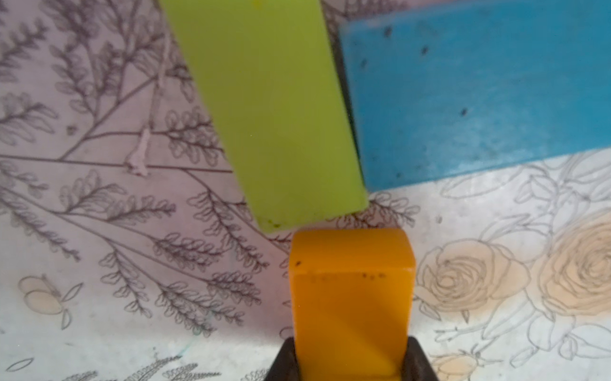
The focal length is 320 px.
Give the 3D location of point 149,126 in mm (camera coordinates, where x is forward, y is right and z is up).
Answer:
(72, -32, 13)

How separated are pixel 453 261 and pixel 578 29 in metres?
0.058

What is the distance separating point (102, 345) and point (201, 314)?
32 mm

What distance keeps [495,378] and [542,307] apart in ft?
0.108

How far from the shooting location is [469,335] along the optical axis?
0.316 ft

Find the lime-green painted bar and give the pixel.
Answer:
(249,46)

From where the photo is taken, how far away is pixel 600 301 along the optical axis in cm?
8.7

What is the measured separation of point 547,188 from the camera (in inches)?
2.79

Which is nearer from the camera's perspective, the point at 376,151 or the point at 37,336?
the point at 376,151

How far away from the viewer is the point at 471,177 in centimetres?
7.1

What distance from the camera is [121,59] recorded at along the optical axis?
0.066m

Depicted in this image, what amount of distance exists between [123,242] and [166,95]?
3.9cm

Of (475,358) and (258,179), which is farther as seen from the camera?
(475,358)

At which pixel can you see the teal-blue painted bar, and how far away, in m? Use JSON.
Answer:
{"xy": [574, 70], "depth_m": 0.046}

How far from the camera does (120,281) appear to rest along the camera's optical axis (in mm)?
93

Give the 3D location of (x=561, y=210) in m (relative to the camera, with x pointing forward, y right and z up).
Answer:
(0.073, 0.066, -0.005)

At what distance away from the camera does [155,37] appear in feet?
0.208

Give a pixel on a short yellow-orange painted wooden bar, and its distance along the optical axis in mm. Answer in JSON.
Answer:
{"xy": [352, 296], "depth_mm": 74}

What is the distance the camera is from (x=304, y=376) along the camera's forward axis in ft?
0.282

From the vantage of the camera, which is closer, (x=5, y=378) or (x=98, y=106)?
(x=98, y=106)
